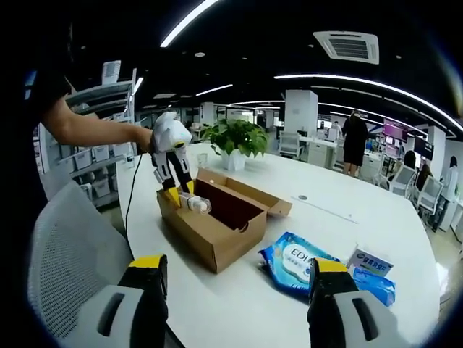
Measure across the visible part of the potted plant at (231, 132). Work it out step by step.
True size ≈ 24.5 cm
Edges: (222, 118), (248, 156)
Apparent size = √((248 - 222)² + (156 - 118)²) = 46 px
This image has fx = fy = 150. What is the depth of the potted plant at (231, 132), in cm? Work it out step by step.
Depth = focal length × true size / apparent size = 150 × 24.5 / 46 = 79.9 cm
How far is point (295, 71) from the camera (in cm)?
315.2
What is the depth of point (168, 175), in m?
0.31
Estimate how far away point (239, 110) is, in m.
5.50
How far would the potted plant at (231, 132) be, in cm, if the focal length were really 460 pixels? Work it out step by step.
Depth = focal length × true size / apparent size = 460 × 24.5 / 46 = 245.0 cm
